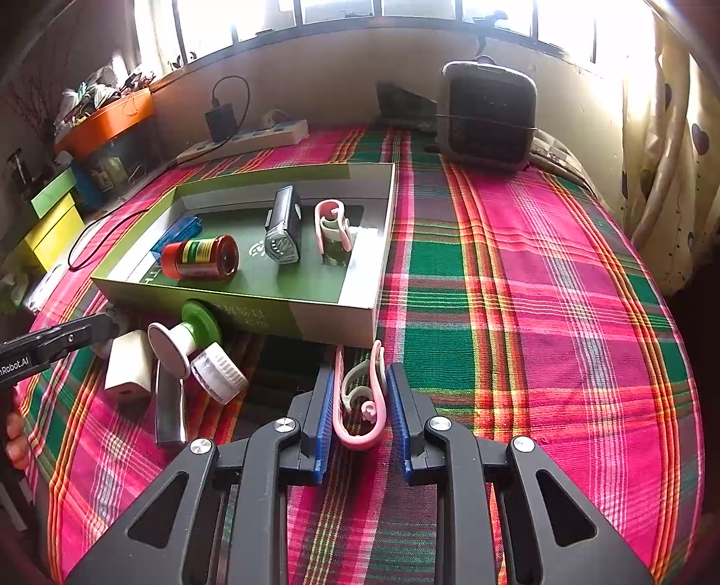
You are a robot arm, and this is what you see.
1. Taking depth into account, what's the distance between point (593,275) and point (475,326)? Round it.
Measured point to point, point (593,275) and point (475,326) are 13 cm apart.
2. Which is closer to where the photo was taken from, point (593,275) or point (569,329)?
The nearer to the camera, of point (593,275) and point (569,329), is point (569,329).
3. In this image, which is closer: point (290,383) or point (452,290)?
Of point (452,290) and point (290,383), the one nearer the lens is point (290,383).
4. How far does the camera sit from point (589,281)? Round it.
Point (589,281) appears at a camera distance of 16 cm.
